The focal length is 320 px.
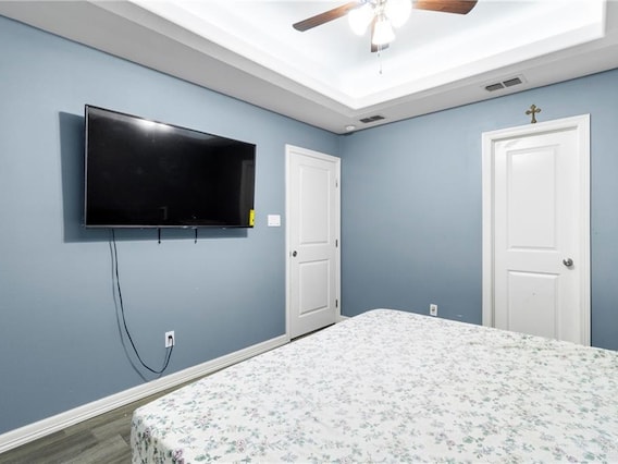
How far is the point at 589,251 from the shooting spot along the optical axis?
2.59m

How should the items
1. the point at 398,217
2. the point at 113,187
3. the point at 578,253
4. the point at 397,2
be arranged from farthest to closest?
the point at 398,217, the point at 578,253, the point at 113,187, the point at 397,2

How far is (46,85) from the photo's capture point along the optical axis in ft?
6.31

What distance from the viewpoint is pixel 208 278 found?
2773 mm

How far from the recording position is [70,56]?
200 cm

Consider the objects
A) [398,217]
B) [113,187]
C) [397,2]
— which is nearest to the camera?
[397,2]

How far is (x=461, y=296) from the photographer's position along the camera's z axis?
10.5ft

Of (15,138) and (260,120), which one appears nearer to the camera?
(15,138)

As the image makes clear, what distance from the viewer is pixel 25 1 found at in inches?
65.5

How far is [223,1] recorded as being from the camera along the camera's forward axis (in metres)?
2.23

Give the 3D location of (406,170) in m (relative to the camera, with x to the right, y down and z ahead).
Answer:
(1.07, -0.68, 3.57)

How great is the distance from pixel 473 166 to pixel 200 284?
2.77 metres

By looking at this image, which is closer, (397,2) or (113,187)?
(397,2)

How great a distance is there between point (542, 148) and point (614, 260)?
105 cm

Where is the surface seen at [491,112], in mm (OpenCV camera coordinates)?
(1704, -1115, 3034)

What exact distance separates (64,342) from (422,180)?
11.0 feet

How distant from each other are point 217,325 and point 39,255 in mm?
1400

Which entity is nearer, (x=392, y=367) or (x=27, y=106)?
(x=392, y=367)

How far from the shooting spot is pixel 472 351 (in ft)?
4.53

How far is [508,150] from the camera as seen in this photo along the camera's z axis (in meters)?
3.00

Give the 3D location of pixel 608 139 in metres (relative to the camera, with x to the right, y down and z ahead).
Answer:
(2.31, -0.71, 2.51)

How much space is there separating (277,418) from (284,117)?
3.09 m

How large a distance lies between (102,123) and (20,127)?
417 millimetres
